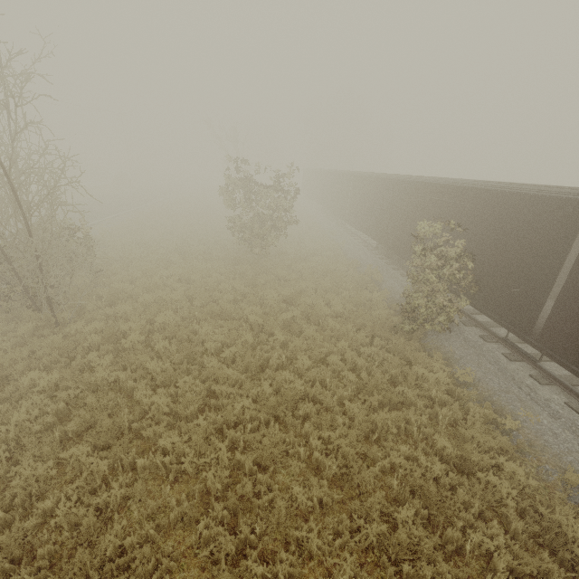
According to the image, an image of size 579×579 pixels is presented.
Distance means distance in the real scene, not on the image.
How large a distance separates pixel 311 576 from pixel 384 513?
4.92 feet

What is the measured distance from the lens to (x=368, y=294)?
45.7ft

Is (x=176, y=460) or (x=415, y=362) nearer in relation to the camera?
(x=176, y=460)

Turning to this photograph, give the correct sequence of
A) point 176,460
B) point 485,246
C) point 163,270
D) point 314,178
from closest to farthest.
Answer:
point 176,460, point 485,246, point 163,270, point 314,178

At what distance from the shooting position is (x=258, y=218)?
16.6 metres

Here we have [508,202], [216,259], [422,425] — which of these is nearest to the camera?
[422,425]

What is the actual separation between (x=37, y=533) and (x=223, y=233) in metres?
19.1

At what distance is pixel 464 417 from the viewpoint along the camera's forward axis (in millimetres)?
7543

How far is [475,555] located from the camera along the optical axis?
4754 millimetres

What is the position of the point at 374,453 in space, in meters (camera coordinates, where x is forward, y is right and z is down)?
(6.09, 1.80, 3.46)

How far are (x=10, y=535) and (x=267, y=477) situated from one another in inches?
151

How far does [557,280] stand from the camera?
33.8 feet

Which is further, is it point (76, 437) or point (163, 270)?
point (163, 270)

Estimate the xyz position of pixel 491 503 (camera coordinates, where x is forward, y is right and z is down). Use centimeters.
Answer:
(556, 388, 411)

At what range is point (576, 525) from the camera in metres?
4.65

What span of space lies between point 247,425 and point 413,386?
4.44m

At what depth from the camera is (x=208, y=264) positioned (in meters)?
15.3

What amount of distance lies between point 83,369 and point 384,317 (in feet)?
32.2

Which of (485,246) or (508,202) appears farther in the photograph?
(485,246)

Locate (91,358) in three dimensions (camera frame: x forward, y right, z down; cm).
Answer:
(800, -546, 191)

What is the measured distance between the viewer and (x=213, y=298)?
12203 millimetres

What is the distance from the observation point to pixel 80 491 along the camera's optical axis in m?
5.09

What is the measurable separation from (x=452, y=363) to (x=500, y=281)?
2.85 metres
